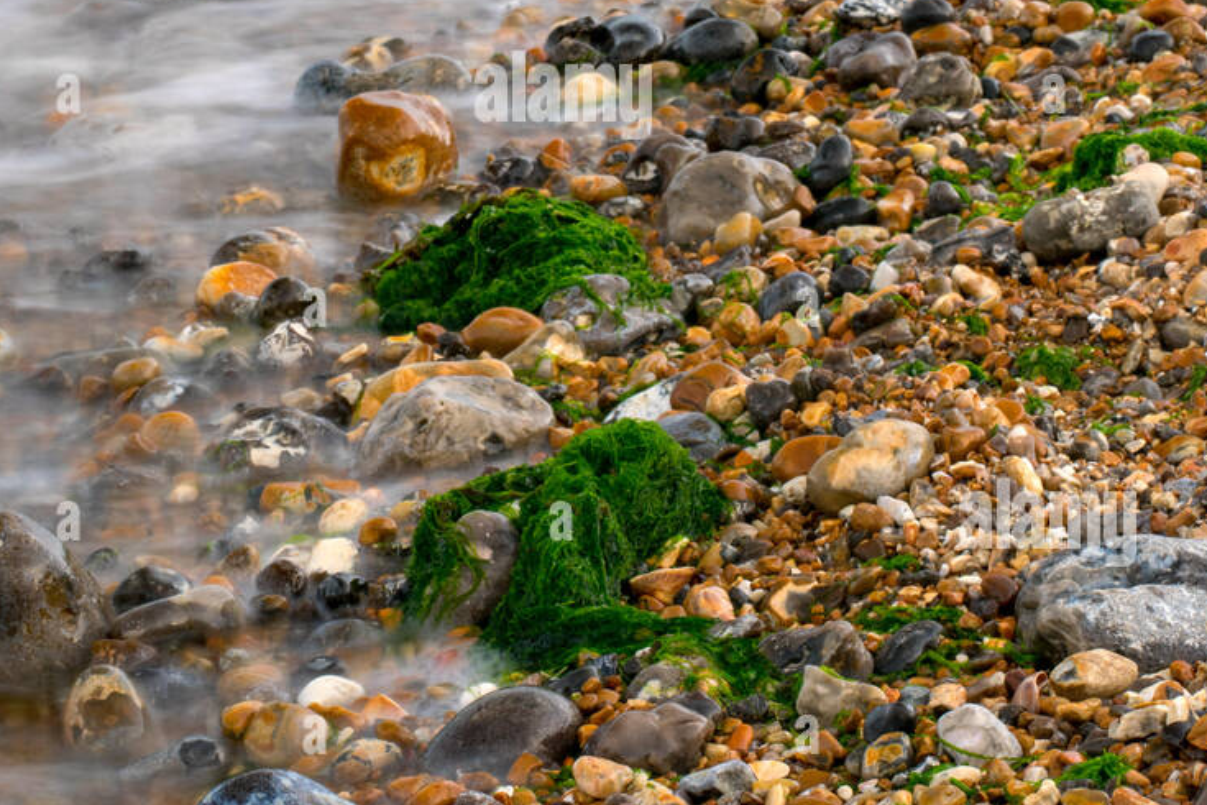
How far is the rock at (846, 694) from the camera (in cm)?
342.4
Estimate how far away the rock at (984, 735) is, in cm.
320.5
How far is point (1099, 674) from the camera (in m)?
3.221
